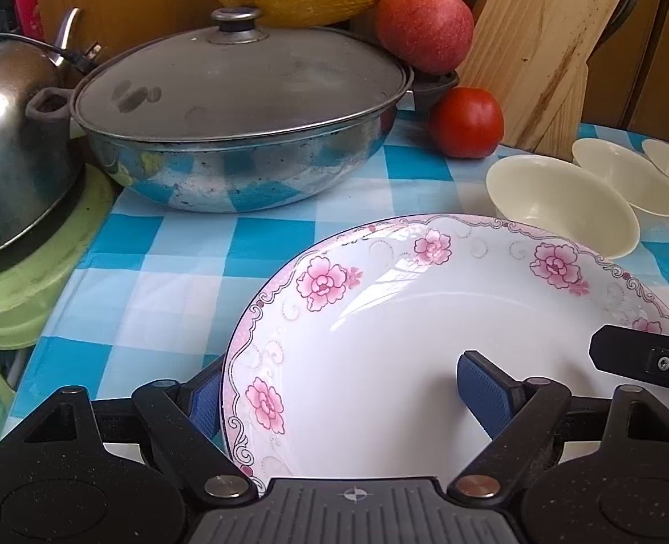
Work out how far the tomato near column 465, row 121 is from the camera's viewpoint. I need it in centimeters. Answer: about 33.5cm
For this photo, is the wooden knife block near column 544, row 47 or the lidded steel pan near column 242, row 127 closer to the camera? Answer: the lidded steel pan
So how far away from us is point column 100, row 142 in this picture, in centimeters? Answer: about 23.6cm
